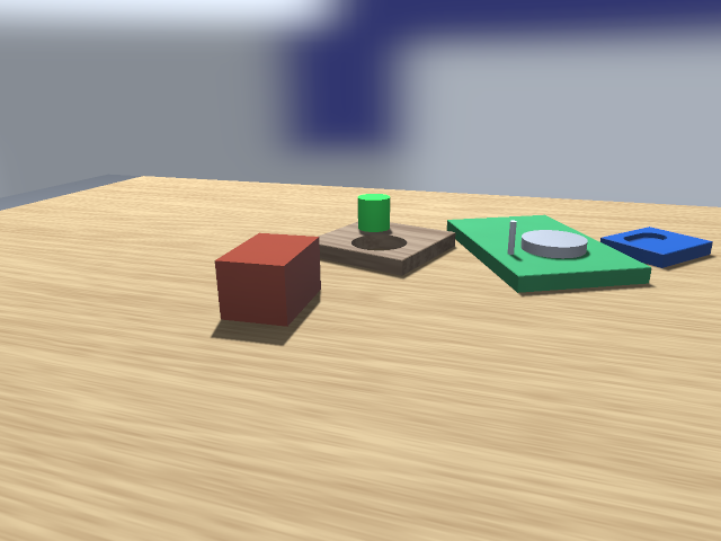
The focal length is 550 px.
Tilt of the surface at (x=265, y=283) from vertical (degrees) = 0 deg
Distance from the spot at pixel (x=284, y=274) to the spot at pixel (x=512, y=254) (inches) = 6.7 in
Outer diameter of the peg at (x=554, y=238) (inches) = 1.7 in
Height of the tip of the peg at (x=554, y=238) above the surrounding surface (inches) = 0.3 in
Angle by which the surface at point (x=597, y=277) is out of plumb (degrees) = 1 deg
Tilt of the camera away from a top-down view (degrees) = 71 deg
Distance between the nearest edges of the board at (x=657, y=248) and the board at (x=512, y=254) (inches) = 0.4 in
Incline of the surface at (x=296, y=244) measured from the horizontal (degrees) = 0 deg
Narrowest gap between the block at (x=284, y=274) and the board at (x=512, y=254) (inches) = 4.7 in
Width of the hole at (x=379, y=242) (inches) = 1.6 in
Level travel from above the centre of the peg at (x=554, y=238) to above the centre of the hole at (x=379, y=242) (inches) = 4.9 in
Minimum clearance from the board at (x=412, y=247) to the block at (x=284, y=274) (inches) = 1.9 in
